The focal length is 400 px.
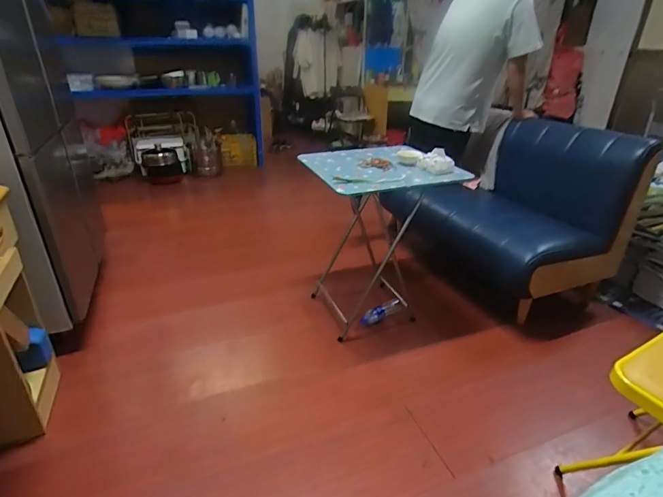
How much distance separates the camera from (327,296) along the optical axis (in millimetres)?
2072

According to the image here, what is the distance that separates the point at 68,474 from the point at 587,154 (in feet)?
8.019

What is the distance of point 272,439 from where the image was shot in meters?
1.358

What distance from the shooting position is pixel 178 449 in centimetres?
134.4

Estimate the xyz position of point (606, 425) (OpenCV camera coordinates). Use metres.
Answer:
(0.947, 0.609, 1.395)

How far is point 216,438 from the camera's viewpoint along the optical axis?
1370 mm

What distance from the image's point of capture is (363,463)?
126.7 centimetres

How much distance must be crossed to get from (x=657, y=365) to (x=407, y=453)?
2.526ft

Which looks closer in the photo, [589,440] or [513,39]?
[589,440]

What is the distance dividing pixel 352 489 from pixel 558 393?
889 millimetres

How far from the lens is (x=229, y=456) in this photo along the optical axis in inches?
50.34

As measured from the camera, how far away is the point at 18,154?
1.702 metres

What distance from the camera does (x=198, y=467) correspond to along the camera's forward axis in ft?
4.068

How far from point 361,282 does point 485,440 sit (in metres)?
0.925

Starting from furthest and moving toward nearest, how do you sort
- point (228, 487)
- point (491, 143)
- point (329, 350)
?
1. point (491, 143)
2. point (329, 350)
3. point (228, 487)

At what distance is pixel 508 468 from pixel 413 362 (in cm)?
51.9

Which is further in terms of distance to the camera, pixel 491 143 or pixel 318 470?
pixel 491 143

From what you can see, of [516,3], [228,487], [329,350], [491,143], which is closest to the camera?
[228,487]

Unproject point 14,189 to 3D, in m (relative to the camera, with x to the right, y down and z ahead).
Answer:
(-1.374, -0.255, 1.755)

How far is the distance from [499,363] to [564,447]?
411 mm

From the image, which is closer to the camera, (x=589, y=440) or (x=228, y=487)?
(x=228, y=487)

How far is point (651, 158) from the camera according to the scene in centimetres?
170.2

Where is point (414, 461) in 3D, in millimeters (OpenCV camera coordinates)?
(264, 675, 1279)
